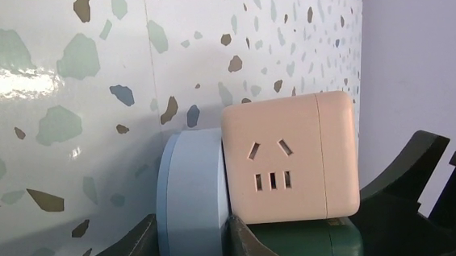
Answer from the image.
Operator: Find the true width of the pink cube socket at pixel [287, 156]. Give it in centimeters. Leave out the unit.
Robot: 5.7
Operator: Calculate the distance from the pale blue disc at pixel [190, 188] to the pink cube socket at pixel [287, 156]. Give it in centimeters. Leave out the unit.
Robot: 4.4
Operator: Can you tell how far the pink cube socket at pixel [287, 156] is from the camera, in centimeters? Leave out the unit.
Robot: 13.6
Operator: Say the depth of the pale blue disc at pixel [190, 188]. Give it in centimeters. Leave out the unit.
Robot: 13.4
